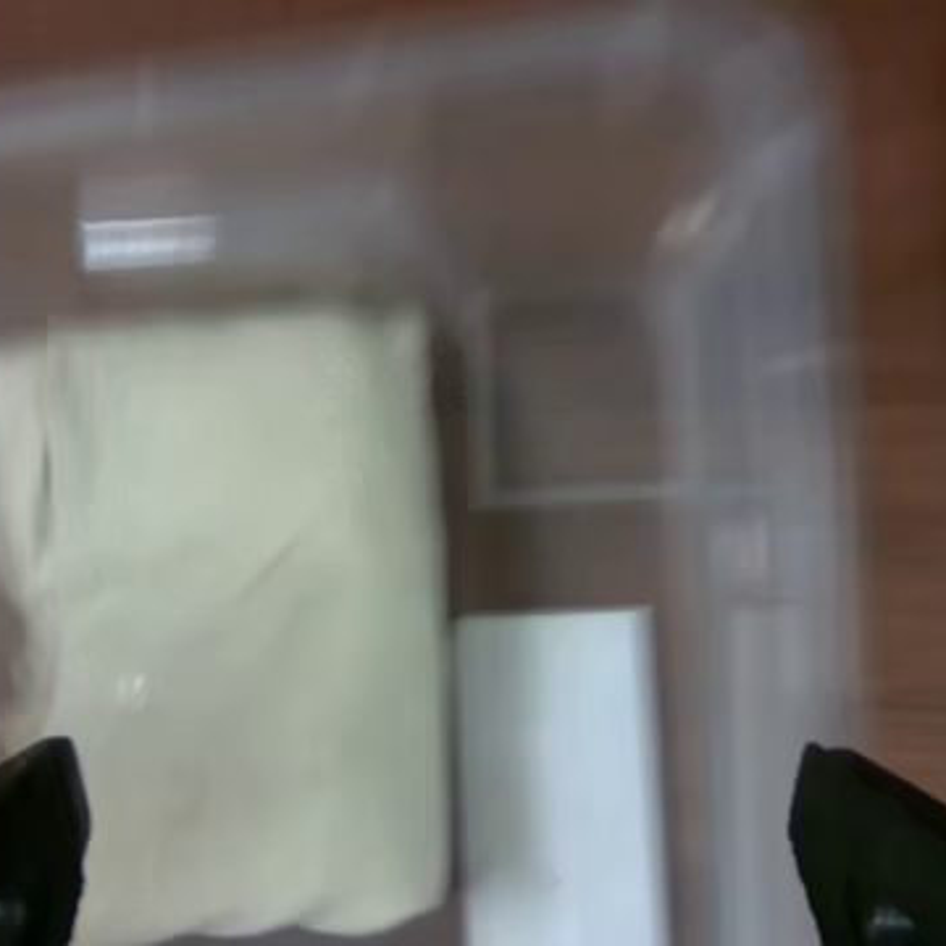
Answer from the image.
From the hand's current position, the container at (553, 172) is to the right.
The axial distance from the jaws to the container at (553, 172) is 0.255 metres.
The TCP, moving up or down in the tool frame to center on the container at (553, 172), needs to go 0.041 metres up.
